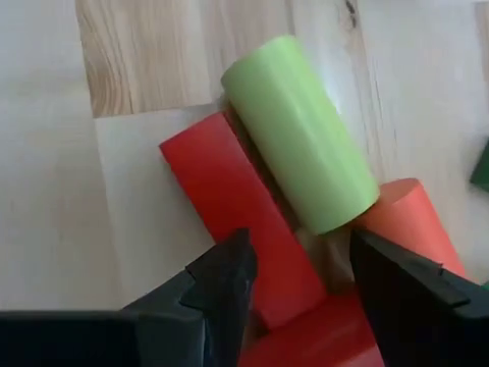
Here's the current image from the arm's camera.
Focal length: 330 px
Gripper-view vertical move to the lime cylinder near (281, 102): up
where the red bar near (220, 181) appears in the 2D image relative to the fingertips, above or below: above
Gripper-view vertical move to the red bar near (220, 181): up
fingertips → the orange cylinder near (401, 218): 3.1 centimetres
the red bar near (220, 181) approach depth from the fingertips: 0.7 centimetres
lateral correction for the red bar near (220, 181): left
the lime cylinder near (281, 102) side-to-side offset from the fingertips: left by 0.8 centimetres
